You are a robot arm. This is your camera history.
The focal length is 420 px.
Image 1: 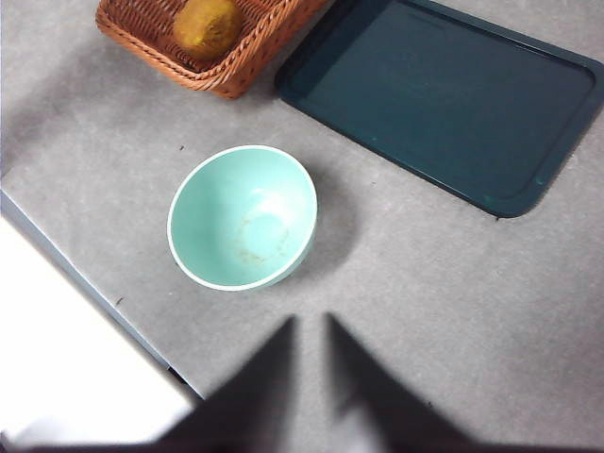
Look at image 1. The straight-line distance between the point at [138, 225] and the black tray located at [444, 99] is 30.6 cm.
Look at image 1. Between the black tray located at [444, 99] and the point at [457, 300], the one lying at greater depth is the black tray located at [444, 99].
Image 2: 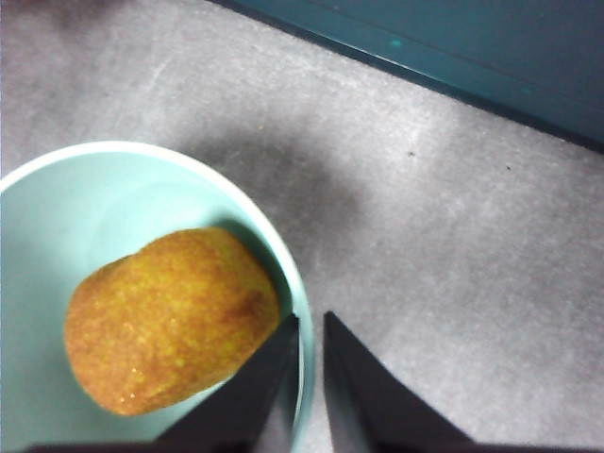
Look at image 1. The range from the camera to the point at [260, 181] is 36.7 cm.
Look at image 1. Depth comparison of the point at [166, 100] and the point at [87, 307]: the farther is the point at [166, 100].
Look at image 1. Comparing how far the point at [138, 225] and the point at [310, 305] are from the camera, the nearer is the point at [310, 305].
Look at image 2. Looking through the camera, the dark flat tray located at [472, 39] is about 15.5 cm away.
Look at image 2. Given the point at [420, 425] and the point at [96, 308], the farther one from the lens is the point at [96, 308].
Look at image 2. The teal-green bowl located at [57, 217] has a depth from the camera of 14.0 cm.
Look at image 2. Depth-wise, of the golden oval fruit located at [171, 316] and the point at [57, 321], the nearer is the golden oval fruit located at [171, 316].
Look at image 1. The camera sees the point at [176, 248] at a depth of 31.1 cm.
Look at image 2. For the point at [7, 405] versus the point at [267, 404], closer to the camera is the point at [267, 404].
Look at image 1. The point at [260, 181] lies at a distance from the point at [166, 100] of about 17.2 cm.
